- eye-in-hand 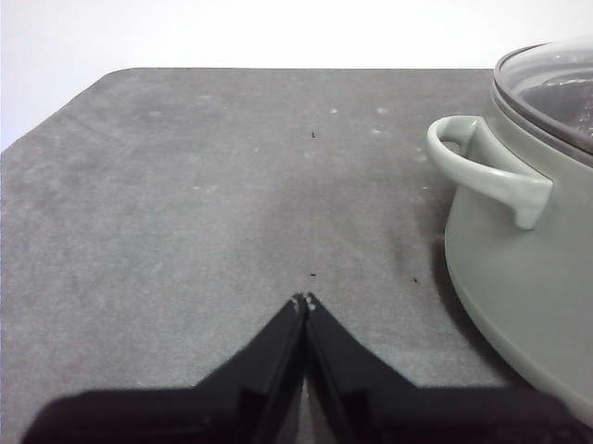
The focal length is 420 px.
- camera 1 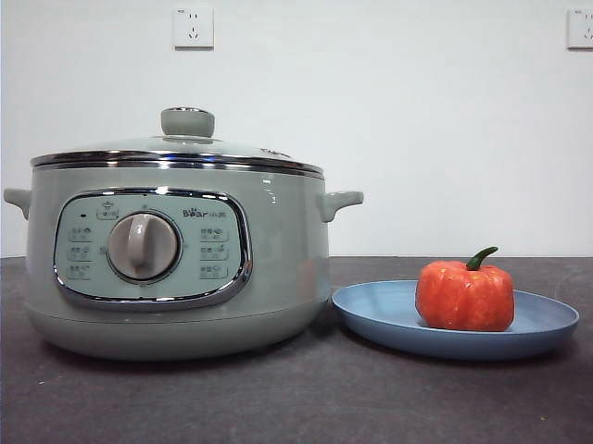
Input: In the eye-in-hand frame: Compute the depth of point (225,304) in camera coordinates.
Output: I'd estimate 28.5 cm.
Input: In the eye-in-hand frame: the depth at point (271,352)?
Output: Maybe 9.2 cm.
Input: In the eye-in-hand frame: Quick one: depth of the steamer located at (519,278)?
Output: The depth is 20.1 cm.
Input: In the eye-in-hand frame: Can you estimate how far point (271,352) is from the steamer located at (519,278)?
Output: I get 15.5 cm.
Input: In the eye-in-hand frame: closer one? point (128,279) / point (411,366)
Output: That would be point (411,366).
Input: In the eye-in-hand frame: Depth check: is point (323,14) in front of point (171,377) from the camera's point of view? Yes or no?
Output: no
